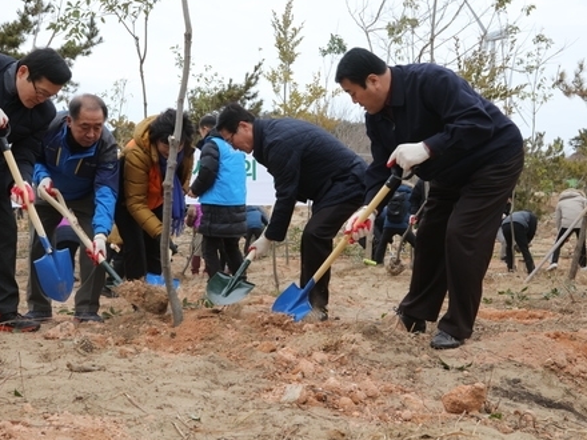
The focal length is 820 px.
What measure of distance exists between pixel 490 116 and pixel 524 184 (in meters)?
11.2

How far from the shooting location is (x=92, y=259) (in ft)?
15.9

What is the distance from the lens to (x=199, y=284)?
8.59 meters

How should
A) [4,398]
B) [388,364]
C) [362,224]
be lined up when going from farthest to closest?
[362,224]
[388,364]
[4,398]

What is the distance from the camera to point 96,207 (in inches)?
201

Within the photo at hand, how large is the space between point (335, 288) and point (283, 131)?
12.7ft

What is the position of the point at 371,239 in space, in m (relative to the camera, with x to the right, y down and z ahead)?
(1.14, 0.28, 12.09)

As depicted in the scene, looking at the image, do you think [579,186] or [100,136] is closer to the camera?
[100,136]

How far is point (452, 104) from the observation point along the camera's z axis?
4276 mm

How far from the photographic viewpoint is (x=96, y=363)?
3.61 metres

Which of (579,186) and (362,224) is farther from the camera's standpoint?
(579,186)

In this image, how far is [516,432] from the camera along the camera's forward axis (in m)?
2.85

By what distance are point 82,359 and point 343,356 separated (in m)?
1.20

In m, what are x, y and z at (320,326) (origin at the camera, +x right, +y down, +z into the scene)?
(0.15, 0.60, 4.65)

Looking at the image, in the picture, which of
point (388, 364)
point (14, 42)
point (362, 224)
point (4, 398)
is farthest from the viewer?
point (14, 42)

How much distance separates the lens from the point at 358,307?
7082 millimetres

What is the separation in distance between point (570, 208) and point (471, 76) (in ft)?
7.00

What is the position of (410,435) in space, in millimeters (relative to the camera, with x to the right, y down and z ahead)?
(385, 711, 2734)

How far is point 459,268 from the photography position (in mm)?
4338

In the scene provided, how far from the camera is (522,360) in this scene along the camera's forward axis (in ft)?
13.6

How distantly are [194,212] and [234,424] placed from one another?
5676 millimetres

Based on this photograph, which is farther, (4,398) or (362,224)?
(362,224)

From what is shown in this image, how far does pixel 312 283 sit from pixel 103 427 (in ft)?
7.59
